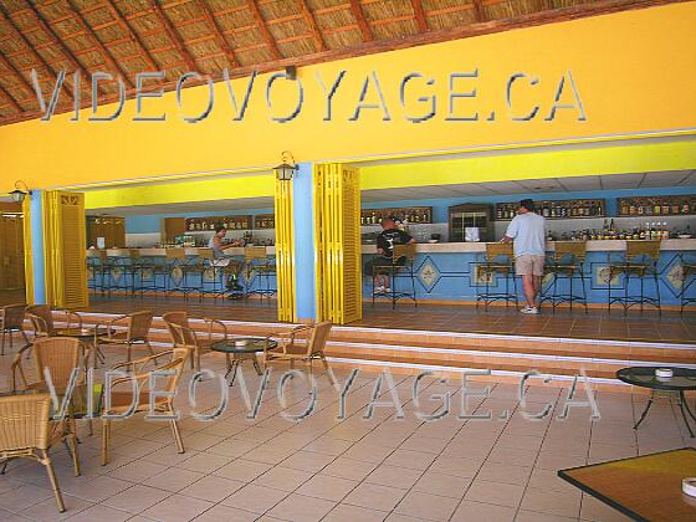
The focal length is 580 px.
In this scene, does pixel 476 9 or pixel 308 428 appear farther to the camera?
pixel 476 9

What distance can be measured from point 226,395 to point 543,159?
5925 millimetres

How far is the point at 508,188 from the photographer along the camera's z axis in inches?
390

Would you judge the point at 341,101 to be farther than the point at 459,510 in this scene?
Yes

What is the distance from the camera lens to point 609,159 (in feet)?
27.4

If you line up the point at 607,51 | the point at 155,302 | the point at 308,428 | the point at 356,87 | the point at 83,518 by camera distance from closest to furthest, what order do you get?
the point at 83,518, the point at 308,428, the point at 607,51, the point at 356,87, the point at 155,302

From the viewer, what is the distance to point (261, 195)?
1130 cm

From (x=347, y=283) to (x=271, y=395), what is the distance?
270 cm

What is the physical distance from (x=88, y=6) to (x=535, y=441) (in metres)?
8.40

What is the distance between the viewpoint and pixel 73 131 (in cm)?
1041

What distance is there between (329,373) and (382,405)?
0.87m

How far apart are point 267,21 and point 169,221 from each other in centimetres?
844

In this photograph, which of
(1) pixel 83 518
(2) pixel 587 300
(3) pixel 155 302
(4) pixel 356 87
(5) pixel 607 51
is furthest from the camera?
(3) pixel 155 302

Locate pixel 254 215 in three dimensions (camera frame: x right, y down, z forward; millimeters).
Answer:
(-2194, -1059, 13526)

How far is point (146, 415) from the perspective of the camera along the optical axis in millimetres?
4767

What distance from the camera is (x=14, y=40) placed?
9.42m

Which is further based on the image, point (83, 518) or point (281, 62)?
point (281, 62)

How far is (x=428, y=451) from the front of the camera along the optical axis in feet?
14.0

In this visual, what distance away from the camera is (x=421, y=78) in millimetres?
7370

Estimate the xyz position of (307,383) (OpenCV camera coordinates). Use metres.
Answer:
(-0.44, 1.34, 6.34)

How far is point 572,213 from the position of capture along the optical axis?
34.2 feet

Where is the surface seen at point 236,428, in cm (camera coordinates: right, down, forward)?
(-93, 140, 485)

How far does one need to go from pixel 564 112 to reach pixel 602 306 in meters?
3.87
